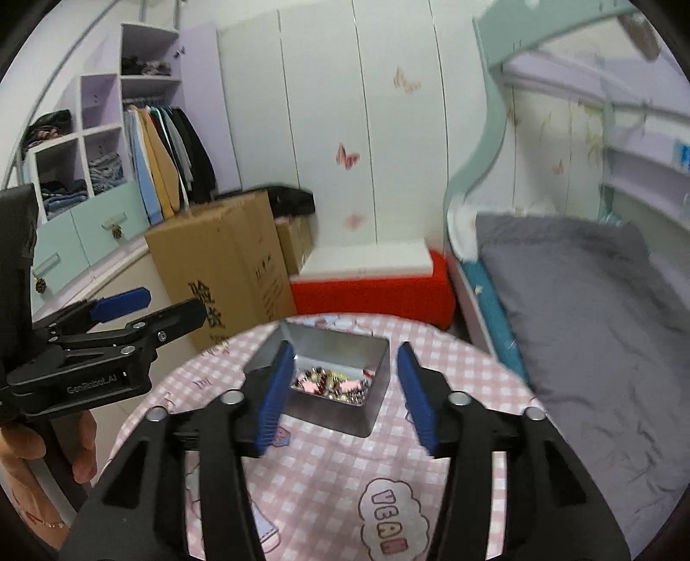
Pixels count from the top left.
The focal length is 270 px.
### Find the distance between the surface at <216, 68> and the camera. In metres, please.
0.975 metres

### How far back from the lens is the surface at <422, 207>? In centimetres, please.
132.1 centimetres

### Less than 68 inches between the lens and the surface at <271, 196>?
Yes

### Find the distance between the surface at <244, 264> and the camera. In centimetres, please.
83.6 centimetres

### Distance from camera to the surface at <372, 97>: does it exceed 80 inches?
No

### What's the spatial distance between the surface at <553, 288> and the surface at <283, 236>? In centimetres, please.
109.3 centimetres

